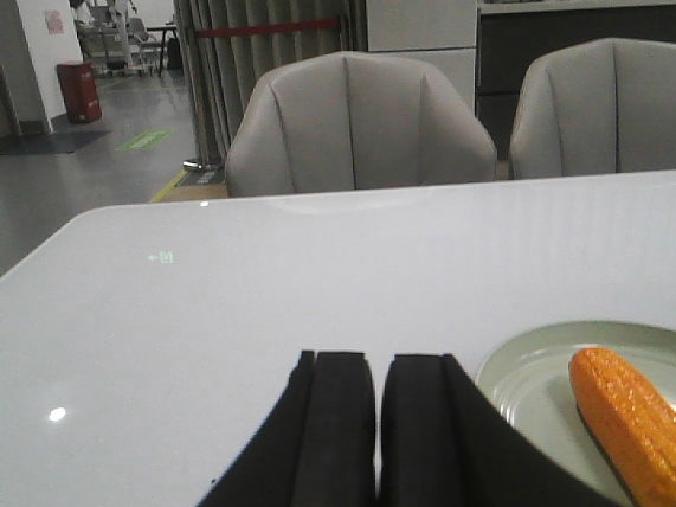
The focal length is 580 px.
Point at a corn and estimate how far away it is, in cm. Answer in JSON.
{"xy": [675, 476], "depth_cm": 28.5}
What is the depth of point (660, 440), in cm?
30.0
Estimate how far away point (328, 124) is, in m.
1.106
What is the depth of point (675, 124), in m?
1.123
